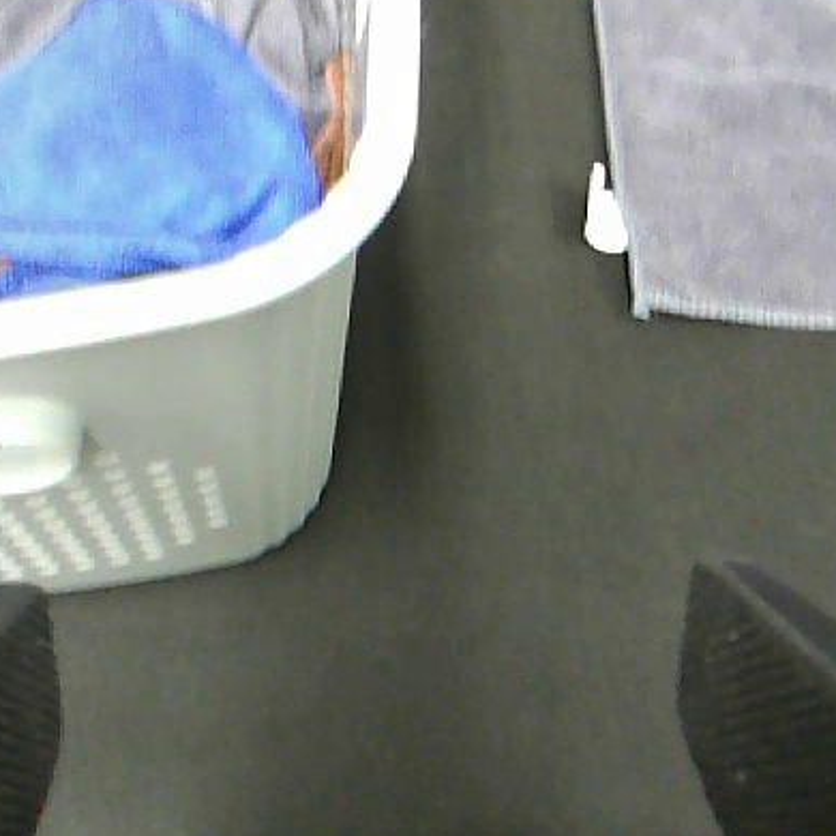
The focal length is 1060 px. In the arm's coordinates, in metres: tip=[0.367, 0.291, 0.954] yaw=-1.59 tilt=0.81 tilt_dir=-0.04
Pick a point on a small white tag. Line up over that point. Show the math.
Small white tag: at (607, 234)
Going straight down, the gripper lands at: (321, 794)
Gap right in the picture ~ 0.106 m
Gap up in the picture ~ 0.205 m
Picture right, in the arm's axes = (cos(yaw), sin(yaw)) = (cos(-1.59), sin(-1.59)) = (-0.019, -1.000)
Picture up, in the arm's axes = (-sin(yaw), cos(yaw)) = (1.000, -0.019)
Move = gap right * picture right + gap up * picture up = 0.106 * (-0.019, -1.000) + 0.205 * (1.000, -0.019) = (0.203, -0.110) m
New position = tip + move = (0.367, 0.291) + (0.203, -0.110) = (0.570, 0.181) m
Distance to move = sqrt(0.203**2 + (-0.110)**2) = 0.231 m
Lined up already (within 0.02 m)? 0.231 >= 0.02, so no
